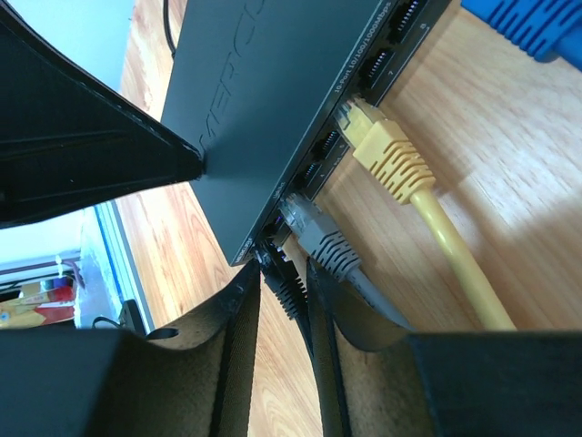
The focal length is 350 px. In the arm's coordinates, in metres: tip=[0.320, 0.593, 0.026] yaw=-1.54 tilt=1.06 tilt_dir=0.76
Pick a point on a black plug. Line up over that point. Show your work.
Black plug: pixel (286, 292)
Going straight down, the gripper lands at: (284, 265)
Offset right in the picture: about 0.011 m
Offset up in the picture: about -0.007 m
Picture right, in the arm's axes = (cos(yaw), sin(yaw)) = (cos(-1.54), sin(-1.54)) = (0.031, -1.000)
Picture up, in the arm's axes = (-sin(yaw), cos(yaw)) = (1.000, 0.031)
Move = offset right * picture right + offset up * picture up = 0.011 * (0.031, -1.000) + (-0.007) * (1.000, 0.031) = (-0.007, -0.011) m
Target = tip + move = (0.320, 0.593) + (-0.007, -0.011) = (0.313, 0.582) m
Distance to move = sqrt((-0.007)^2 + (-0.011)^2) = 0.013 m
Lined up before the move (within 0.02 m)? 0.013 < 0.02, so yes
